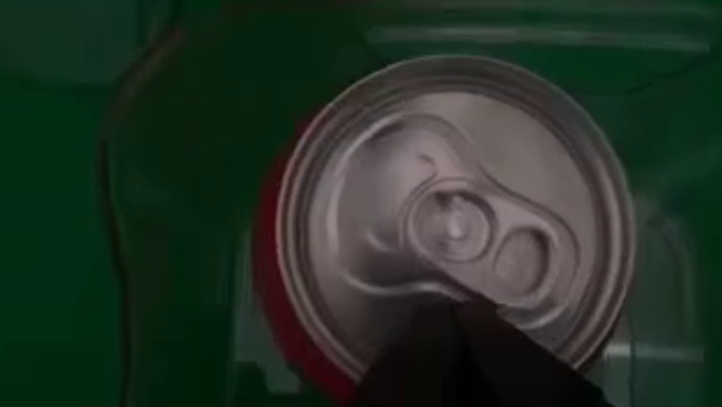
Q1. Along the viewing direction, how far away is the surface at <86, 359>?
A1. Roughly 23.5 centimetres

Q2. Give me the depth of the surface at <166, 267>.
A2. Roughly 24.2 centimetres

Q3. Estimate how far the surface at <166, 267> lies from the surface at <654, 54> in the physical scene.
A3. Roughly 18.1 centimetres

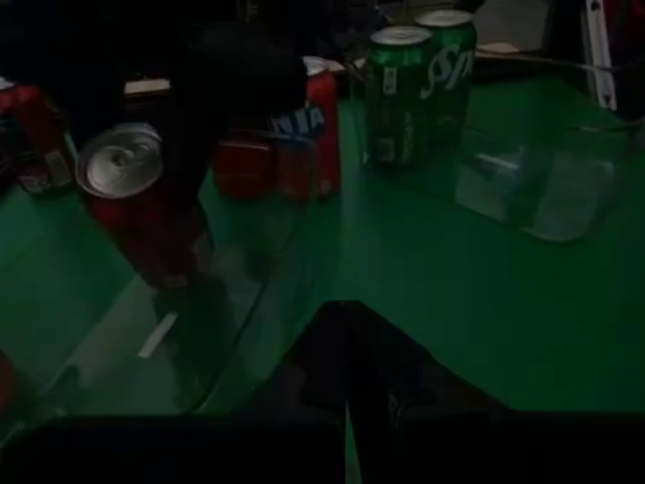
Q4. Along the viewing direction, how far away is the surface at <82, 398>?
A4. Roughly 27.8 centimetres

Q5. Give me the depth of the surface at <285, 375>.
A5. Roughly 6.7 centimetres

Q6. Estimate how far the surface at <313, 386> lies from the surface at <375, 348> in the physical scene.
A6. Roughly 1.8 centimetres

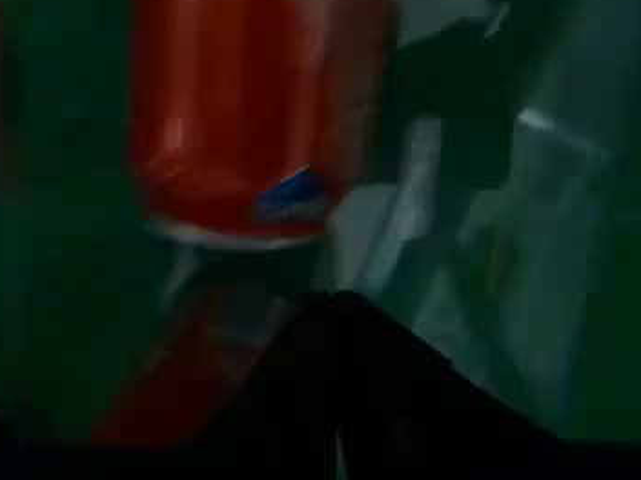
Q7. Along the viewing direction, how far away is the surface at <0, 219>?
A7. Roughly 21.1 centimetres

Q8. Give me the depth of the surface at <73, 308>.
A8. Roughly 22.2 centimetres

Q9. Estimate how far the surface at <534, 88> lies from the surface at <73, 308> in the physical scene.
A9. Roughly 18.3 centimetres

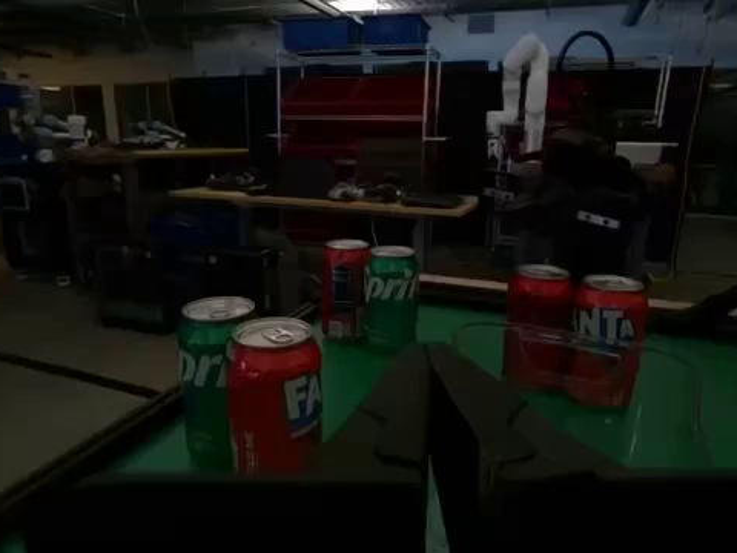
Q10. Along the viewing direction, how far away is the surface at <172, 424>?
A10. Roughly 45.3 centimetres

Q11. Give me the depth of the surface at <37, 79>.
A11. Roughly 488.2 centimetres

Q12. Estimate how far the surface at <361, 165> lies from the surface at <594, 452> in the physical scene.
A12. Roughly 344.7 centimetres

